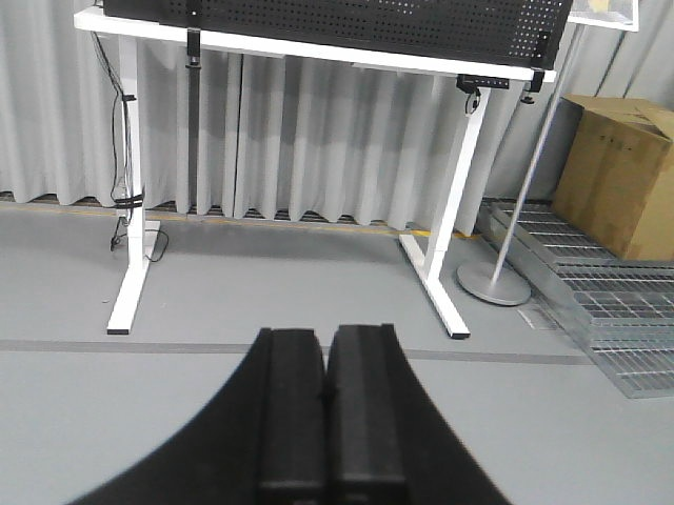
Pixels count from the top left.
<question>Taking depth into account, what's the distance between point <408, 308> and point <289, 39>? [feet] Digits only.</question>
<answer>3.2</answer>
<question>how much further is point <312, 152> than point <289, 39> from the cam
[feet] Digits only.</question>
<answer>2.9</answer>
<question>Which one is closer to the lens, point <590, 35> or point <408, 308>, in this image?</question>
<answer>point <408, 308></answer>
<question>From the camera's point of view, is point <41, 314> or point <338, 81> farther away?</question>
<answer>point <338, 81></answer>
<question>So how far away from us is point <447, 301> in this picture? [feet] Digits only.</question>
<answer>6.0</answer>
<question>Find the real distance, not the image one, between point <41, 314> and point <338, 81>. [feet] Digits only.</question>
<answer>4.2</answer>
